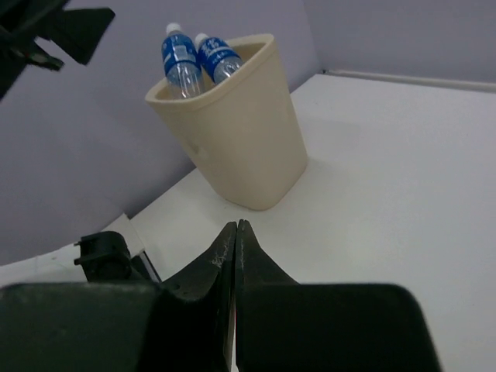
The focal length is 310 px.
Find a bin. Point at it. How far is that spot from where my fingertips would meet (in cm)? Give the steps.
Where the fingertips would meet: at (238, 228), depth ≈ 14.9 cm
Bin: at (238, 131), depth ≈ 47.9 cm
Ahead = object depth − fingertip depth = 47.9 − 14.9 = 33.0 cm
Right of the fingertips ≈ -1.2 cm
Down from the fingertips ≈ -10.8 cm
Straight-line distance = √(ahead² + right² + down²) = √(33.0² + (-1.2)² + (-10.8)²) = 34.7 cm
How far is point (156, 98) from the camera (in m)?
0.54
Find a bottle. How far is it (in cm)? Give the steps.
Pixel: (181, 62)
Opposite edges: (164, 63), (197, 57)
Span in pixels = √((197 − 164)² + (63 − 57)²) = 34 px
True span ≈ 5.6 cm
Distance = focal length × true span / span in pixels = 310 × 5.6 / 34 = 51.1 cm
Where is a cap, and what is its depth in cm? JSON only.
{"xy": [200, 36], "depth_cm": 56.9}
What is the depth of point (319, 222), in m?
0.53
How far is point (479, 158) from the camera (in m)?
0.49
